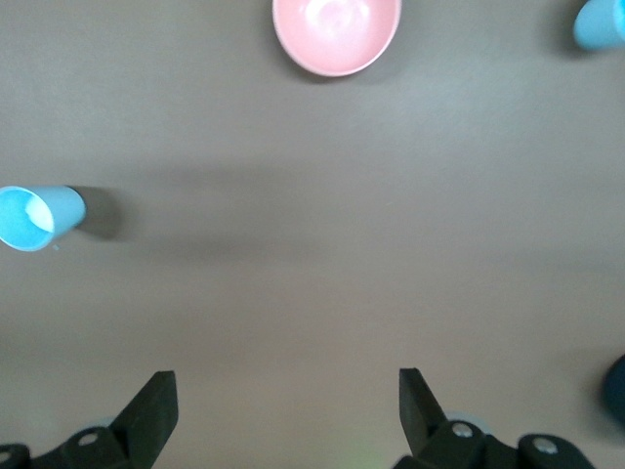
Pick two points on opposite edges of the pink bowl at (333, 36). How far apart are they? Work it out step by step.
True span ≈ 12.5 cm
Edges: (278, 38), (392, 38)
Span in the image = 392 − 278 = 114 px
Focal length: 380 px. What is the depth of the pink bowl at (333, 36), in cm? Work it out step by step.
Depth = focal length × true span ÷ span in the image = 380 × 12.5 ÷ 114 = 41.7 cm
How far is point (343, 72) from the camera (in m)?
0.424
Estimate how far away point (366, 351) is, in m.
0.577
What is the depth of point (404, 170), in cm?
49.9
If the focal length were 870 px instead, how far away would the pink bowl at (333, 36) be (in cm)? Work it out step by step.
Depth = focal length × true span ÷ span in the image = 870 × 12.5 ÷ 114 = 95.4 cm
